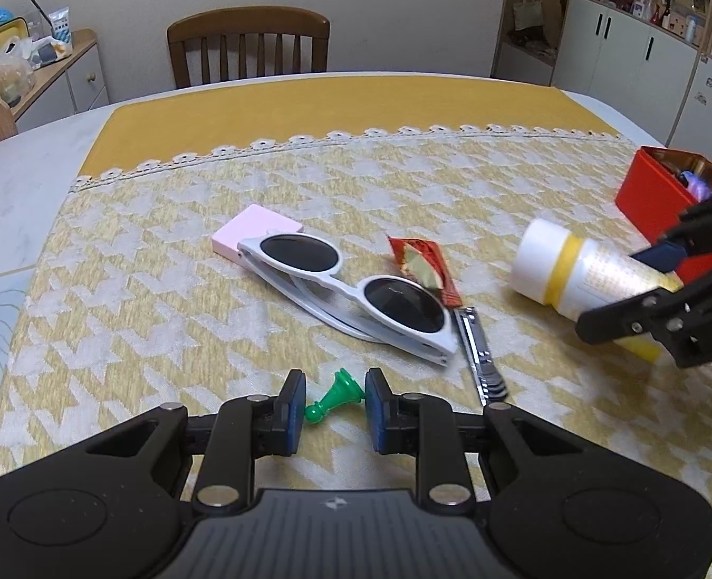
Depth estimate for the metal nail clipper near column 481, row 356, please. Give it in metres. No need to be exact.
0.19 metres

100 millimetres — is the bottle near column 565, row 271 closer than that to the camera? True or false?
false

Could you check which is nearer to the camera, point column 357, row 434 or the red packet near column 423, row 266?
point column 357, row 434

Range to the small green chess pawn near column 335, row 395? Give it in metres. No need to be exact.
0.16 metres

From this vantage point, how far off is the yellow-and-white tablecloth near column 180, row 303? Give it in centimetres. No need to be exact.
21 centimetres

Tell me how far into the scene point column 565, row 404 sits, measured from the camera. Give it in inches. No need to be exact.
7 inches

